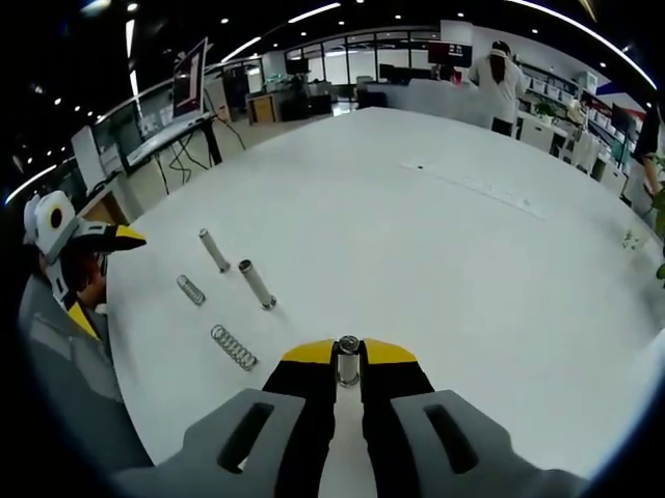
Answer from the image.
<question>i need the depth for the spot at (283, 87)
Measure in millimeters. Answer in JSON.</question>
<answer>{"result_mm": 3633}</answer>
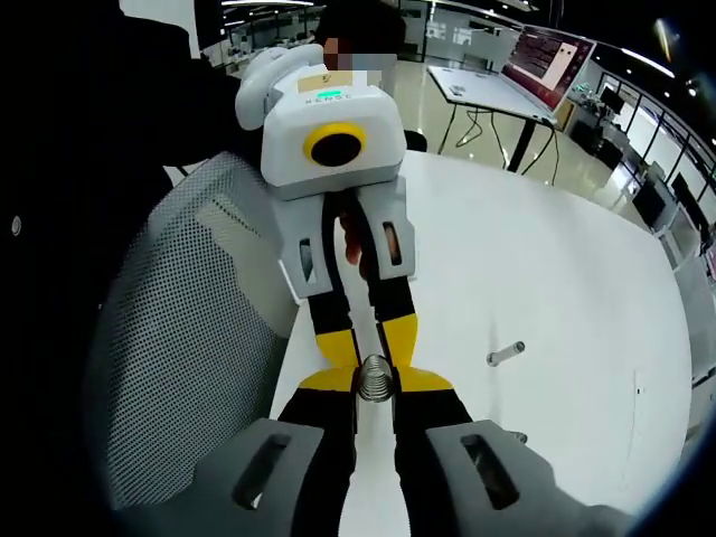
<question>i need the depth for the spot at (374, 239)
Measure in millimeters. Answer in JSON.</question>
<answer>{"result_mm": 137}</answer>
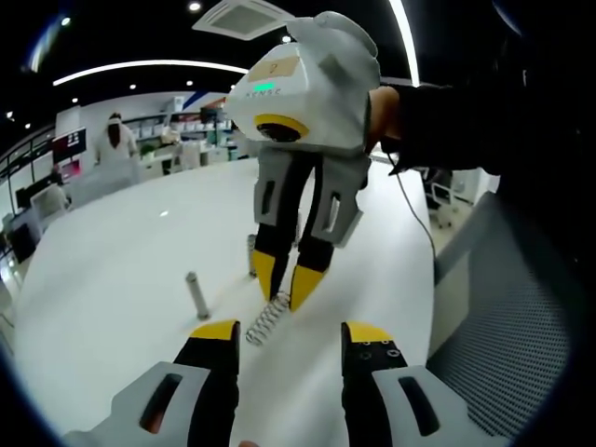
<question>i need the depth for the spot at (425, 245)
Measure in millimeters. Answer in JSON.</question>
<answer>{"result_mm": 336}</answer>
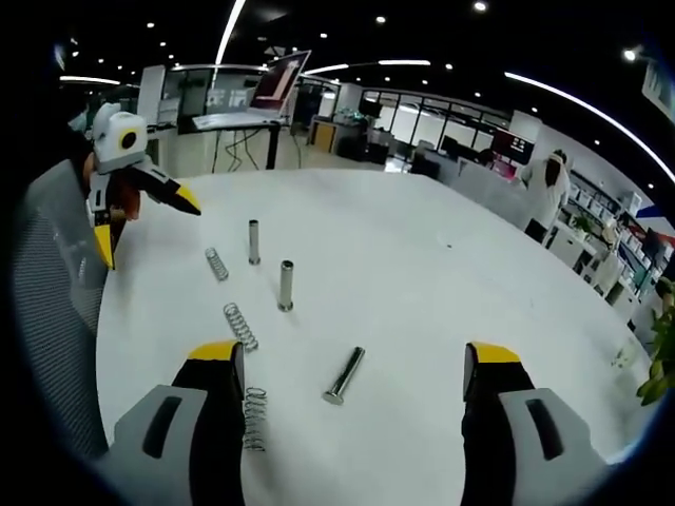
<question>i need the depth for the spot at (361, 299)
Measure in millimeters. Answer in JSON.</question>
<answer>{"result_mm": 262}</answer>
